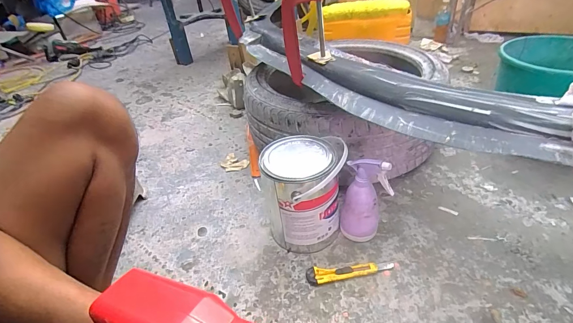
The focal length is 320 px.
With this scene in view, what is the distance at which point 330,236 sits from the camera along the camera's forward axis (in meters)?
0.717

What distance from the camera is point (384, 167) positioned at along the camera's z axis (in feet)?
2.002

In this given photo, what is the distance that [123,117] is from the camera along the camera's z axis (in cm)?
41.9

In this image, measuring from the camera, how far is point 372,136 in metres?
0.759

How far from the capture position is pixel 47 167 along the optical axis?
37.2 cm

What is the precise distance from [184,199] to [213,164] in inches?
6.81

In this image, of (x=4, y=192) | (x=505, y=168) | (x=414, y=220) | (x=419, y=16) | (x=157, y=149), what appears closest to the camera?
(x=4, y=192)

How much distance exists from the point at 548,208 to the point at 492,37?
134.0cm

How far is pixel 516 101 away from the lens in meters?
0.504

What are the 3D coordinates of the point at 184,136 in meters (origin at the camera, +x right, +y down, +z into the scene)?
(-0.382, -0.094, 1.197)

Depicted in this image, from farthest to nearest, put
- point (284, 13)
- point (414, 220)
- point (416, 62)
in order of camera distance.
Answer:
point (416, 62) > point (414, 220) > point (284, 13)

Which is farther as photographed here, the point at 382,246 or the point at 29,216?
the point at 382,246

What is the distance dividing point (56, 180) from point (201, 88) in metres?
1.247

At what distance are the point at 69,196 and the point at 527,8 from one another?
2099mm

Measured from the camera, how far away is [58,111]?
37.1cm

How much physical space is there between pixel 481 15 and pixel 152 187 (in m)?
1.829

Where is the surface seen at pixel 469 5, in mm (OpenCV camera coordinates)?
(947, -807, 1657)

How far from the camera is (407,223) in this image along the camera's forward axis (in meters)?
0.755

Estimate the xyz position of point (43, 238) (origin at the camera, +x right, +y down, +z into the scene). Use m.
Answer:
(-0.285, 0.090, 0.376)

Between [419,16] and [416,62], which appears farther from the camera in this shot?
[419,16]

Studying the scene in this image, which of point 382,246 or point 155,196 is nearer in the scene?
point 382,246

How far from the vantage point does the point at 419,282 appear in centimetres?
63.3

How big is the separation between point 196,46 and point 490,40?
1860 millimetres
